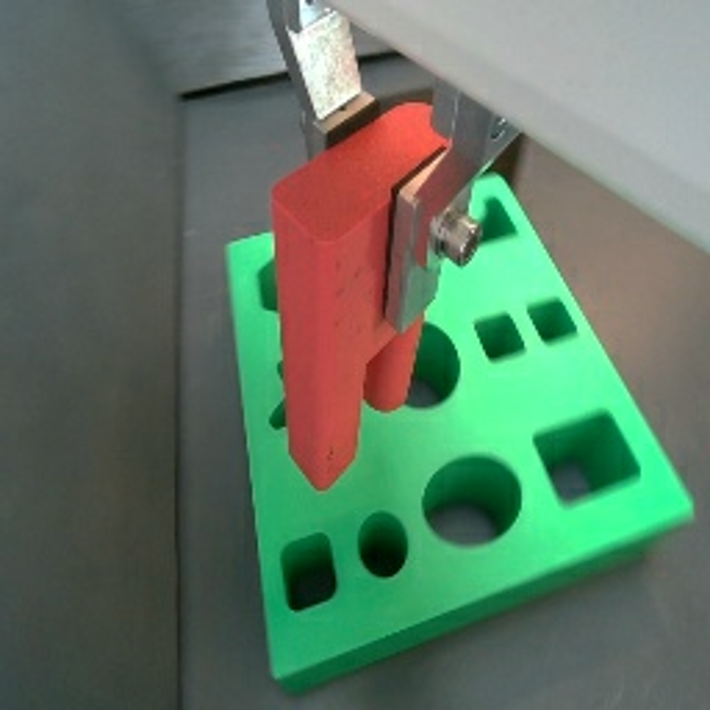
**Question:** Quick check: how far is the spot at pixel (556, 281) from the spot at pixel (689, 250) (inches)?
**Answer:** 7.1 inches

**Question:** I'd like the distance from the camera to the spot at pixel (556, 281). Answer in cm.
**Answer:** 30.6 centimeters

